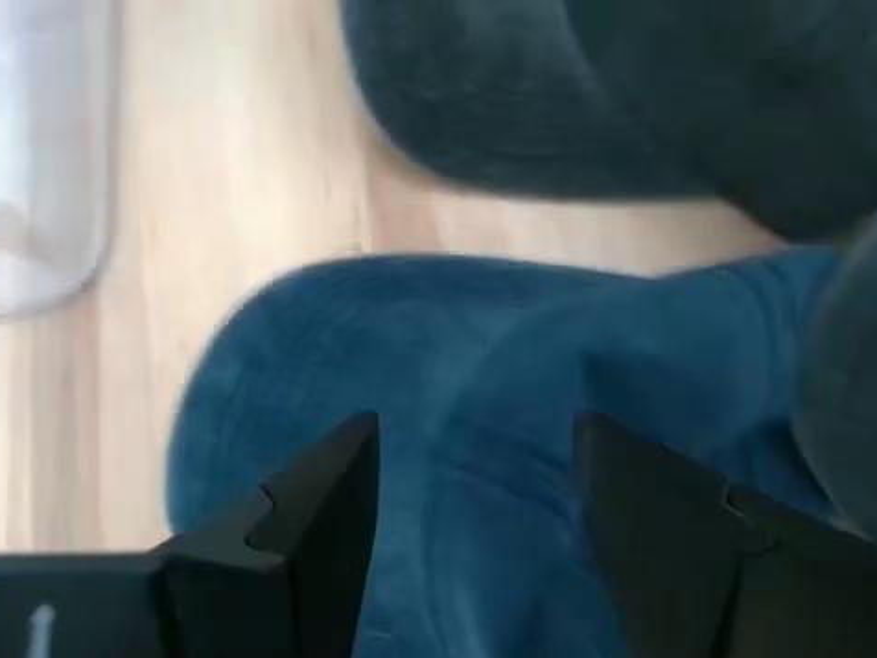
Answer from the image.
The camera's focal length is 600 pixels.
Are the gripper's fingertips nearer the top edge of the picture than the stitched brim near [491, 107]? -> no
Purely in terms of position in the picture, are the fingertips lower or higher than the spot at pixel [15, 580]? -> higher
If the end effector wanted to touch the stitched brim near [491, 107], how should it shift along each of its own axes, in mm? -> 12 mm to the right, 60 mm up, 127 mm forward
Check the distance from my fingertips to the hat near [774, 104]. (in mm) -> 147 mm
